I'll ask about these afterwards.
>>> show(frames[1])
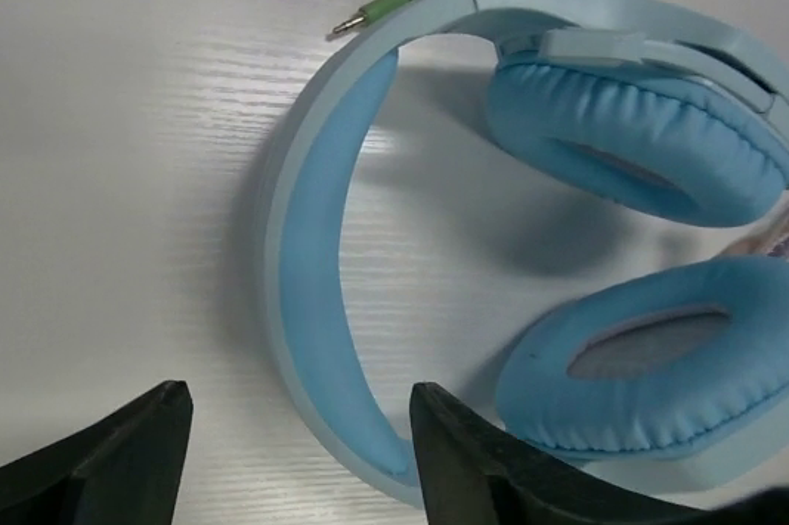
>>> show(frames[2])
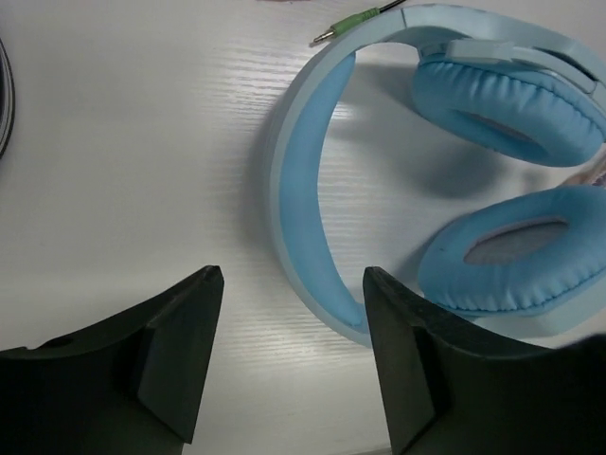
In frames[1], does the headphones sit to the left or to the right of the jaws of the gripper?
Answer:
Right.
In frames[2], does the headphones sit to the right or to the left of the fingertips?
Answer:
Right.
